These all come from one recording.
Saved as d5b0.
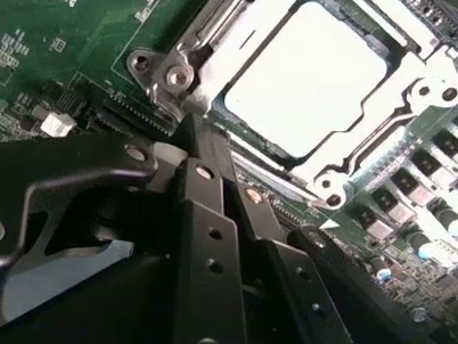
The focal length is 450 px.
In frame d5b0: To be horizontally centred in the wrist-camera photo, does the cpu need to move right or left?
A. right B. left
B
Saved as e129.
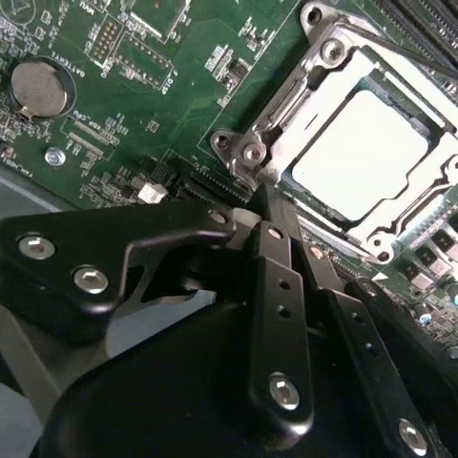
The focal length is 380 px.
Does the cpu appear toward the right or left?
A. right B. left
A
